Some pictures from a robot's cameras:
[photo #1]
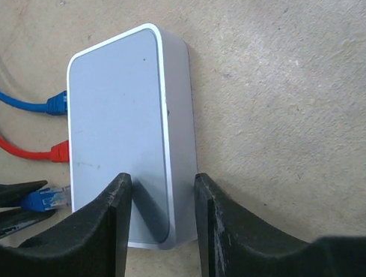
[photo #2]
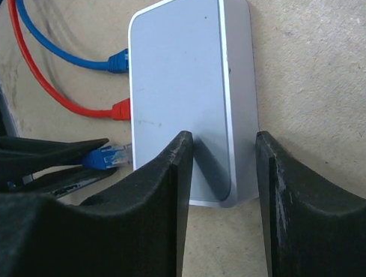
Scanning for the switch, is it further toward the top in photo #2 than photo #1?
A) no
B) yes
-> B
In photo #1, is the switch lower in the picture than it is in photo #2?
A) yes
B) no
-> A
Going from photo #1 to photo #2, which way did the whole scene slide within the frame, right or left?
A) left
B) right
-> B
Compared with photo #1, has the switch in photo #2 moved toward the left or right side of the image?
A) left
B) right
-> B
